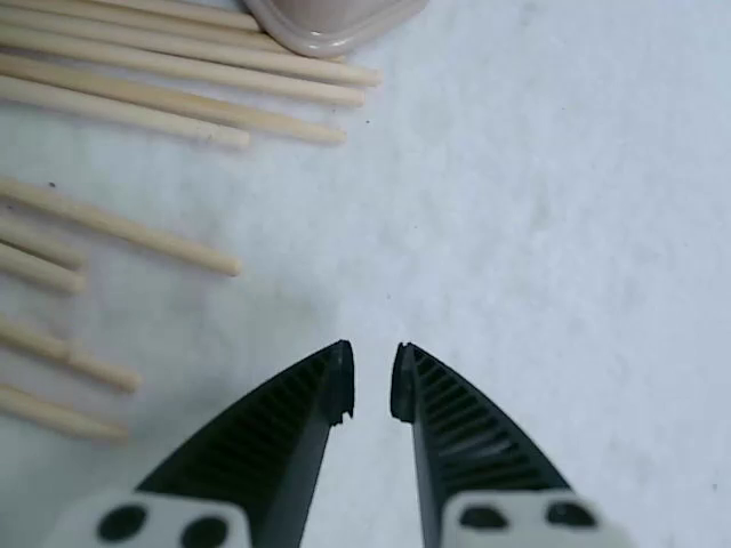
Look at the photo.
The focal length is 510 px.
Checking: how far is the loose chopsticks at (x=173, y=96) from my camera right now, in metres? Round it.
0.19 metres

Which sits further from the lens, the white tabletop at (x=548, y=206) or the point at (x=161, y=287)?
The white tabletop at (x=548, y=206)

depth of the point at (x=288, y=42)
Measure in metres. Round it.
0.20 metres

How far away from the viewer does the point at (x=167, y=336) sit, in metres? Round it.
0.19 metres

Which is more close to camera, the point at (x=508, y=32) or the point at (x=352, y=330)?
The point at (x=352, y=330)

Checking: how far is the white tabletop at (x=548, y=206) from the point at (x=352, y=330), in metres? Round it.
0.12 metres

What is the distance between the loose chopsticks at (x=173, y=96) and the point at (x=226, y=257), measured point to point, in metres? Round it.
0.06 metres

